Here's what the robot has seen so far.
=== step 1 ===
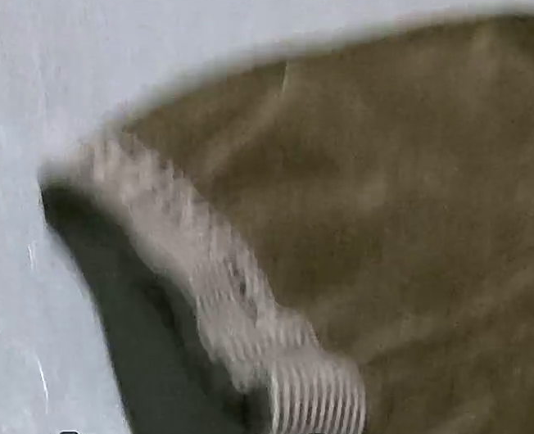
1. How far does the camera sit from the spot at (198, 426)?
It's 0.197 m away.
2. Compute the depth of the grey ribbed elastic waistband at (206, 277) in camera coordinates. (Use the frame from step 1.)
It's about 0.232 m away.
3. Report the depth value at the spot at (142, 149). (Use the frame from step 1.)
It's 0.273 m away.
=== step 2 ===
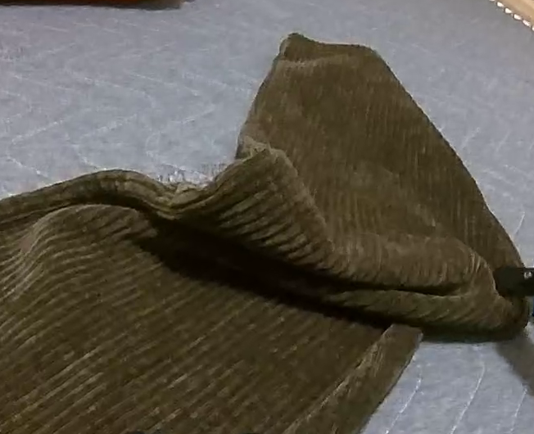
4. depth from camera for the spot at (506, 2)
1.365 m from the camera.
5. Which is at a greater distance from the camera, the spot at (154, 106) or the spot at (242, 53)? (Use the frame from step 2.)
The spot at (242, 53) sits farther back.
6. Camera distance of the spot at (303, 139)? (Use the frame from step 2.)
Approximately 0.507 m.
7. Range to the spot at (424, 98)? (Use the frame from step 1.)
0.362 m or so.
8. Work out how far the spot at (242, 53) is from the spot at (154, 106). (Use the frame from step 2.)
Straight line: 0.183 m.
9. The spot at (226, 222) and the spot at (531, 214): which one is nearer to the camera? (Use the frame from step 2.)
The spot at (226, 222), it seems.
